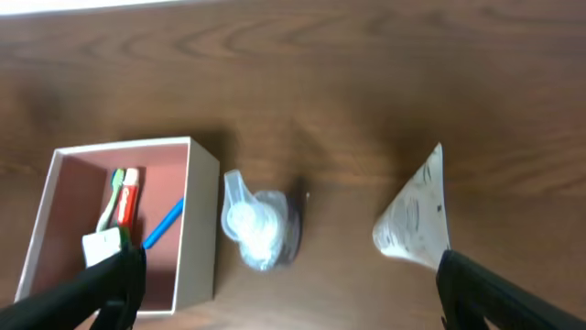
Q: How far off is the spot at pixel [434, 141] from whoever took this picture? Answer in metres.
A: 0.39 metres
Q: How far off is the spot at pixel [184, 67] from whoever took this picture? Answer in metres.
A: 0.50 metres
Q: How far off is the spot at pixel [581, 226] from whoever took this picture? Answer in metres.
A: 0.33 metres
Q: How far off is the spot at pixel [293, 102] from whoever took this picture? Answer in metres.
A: 0.44 metres
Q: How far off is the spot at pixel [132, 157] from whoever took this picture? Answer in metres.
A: 0.40 metres
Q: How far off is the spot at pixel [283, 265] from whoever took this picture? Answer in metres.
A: 0.33 metres
